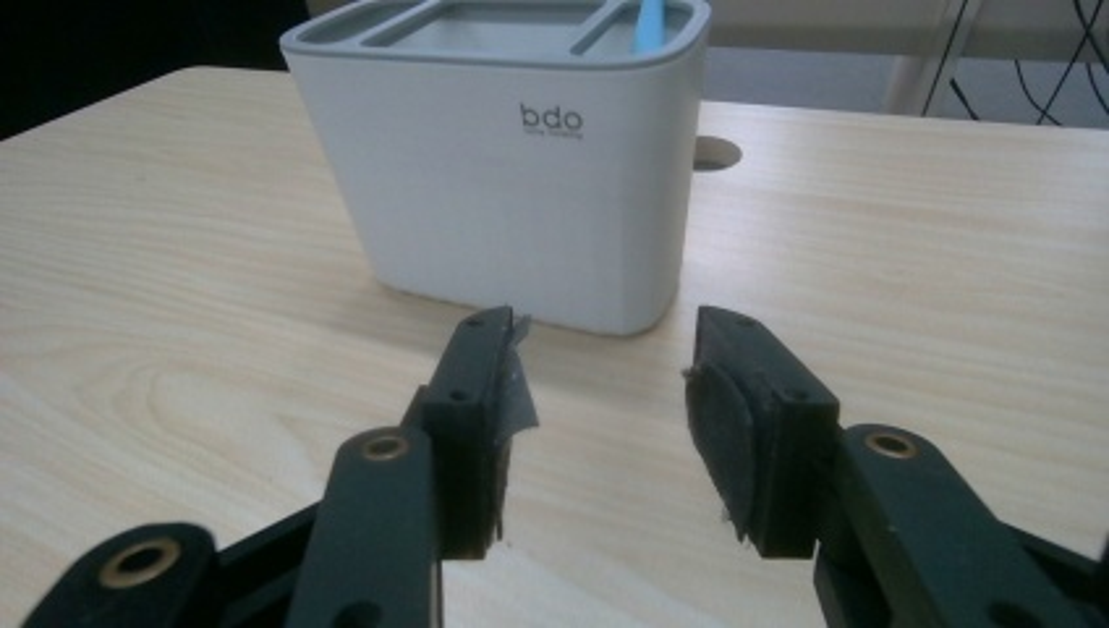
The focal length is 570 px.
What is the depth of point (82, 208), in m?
0.365
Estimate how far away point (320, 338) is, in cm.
25.2
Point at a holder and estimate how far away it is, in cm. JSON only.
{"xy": [508, 168], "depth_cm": 19.4}
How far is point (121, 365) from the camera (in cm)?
25.2
